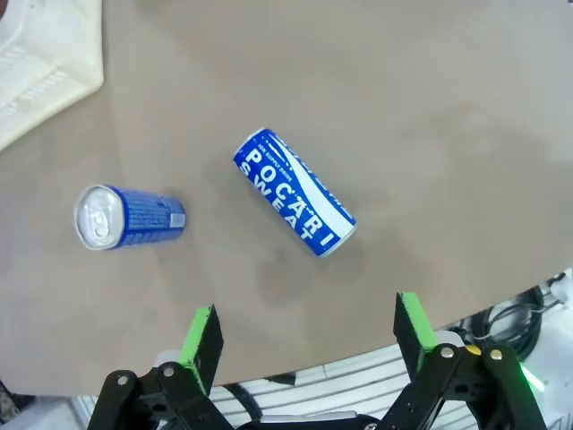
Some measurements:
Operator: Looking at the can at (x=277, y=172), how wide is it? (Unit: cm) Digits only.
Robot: 4.9
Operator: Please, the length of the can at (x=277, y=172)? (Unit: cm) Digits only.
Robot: 13.2
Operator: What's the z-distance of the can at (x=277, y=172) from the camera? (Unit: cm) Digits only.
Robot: 29.5
